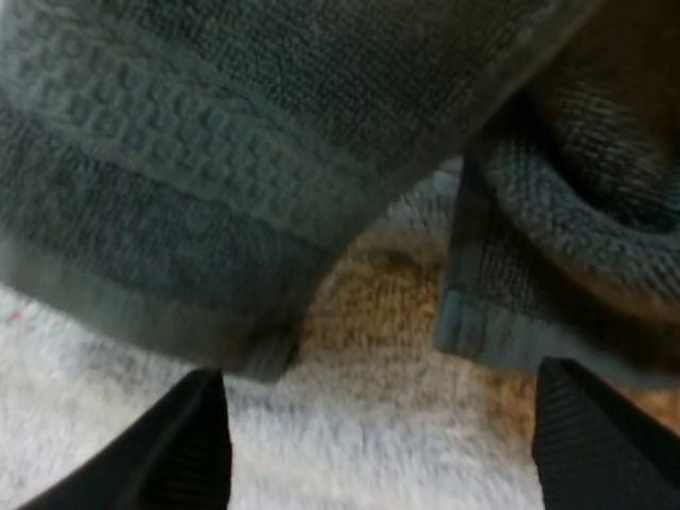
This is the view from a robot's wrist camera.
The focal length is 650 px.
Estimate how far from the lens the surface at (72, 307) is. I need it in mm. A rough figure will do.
191

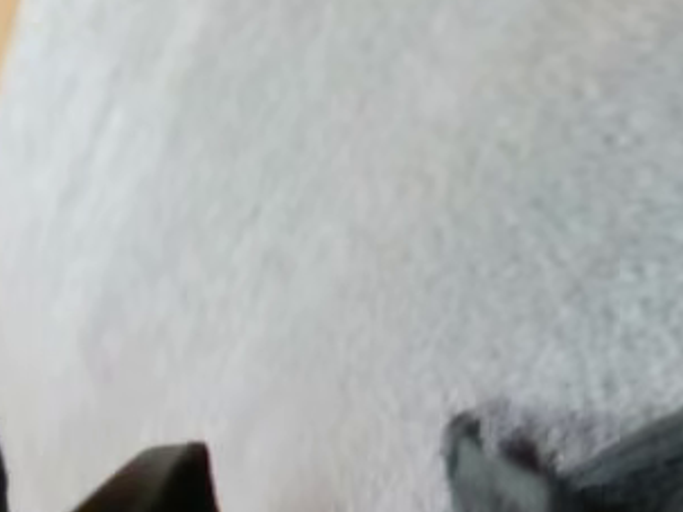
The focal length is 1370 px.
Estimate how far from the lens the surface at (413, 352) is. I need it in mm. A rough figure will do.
329

